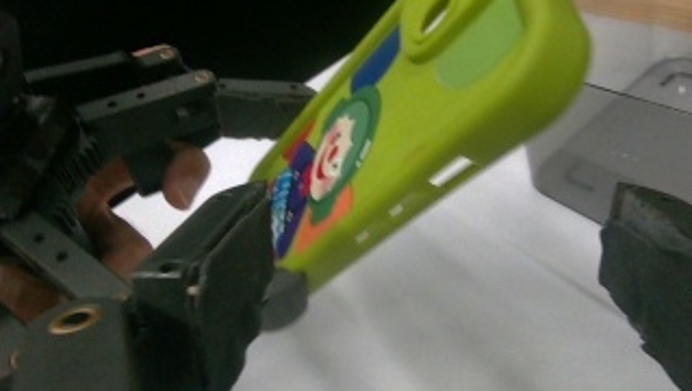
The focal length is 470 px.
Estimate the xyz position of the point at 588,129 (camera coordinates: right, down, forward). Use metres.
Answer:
(0.118, -0.032, 0.218)

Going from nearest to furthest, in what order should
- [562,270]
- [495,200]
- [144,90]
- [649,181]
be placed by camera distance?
[144,90]
[649,181]
[562,270]
[495,200]

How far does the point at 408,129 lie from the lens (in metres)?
0.110

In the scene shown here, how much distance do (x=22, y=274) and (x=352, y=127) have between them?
108 millimetres

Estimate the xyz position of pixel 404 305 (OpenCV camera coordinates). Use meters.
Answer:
(0.035, 0.064, 0.275)

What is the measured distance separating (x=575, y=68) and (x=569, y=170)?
0.630 feet

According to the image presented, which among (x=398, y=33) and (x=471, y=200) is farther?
(x=471, y=200)

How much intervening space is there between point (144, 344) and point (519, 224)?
0.825 ft

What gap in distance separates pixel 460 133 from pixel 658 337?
0.050 meters

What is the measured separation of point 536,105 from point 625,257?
3.4cm

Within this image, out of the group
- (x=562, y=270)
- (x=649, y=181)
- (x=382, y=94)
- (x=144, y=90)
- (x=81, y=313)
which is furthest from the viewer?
(x=562, y=270)

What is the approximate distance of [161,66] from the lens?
194 millimetres

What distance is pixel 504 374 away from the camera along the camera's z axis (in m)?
0.225

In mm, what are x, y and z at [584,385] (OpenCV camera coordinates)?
(109, 87, 207)

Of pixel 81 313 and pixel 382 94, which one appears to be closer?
pixel 81 313

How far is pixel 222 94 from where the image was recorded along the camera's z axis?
18.3cm

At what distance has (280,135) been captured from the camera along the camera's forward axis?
0.640 feet

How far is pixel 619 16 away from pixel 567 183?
0.391 ft

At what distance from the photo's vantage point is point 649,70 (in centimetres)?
33.0

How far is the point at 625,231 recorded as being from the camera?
0.084 metres

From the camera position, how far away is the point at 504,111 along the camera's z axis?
0.083 metres

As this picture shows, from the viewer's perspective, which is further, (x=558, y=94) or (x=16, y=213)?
(x=16, y=213)

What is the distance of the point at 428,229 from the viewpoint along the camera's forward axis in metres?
0.307
